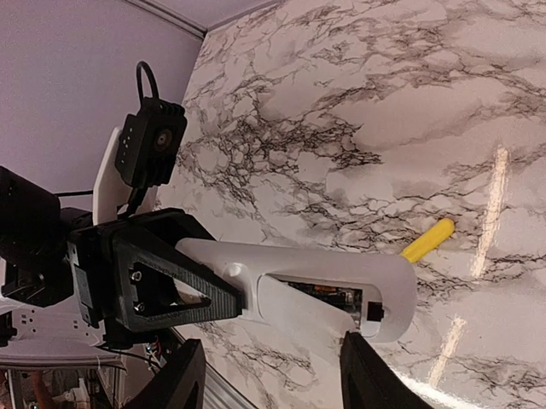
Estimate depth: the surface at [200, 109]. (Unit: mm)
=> Approximately 623 mm
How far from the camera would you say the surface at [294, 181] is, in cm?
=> Approximately 40.2 cm
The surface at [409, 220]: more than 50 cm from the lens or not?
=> No
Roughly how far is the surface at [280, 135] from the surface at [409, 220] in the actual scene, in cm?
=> Approximately 23.3 cm
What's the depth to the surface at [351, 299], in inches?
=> Approximately 4.9 in
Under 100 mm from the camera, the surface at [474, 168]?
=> No
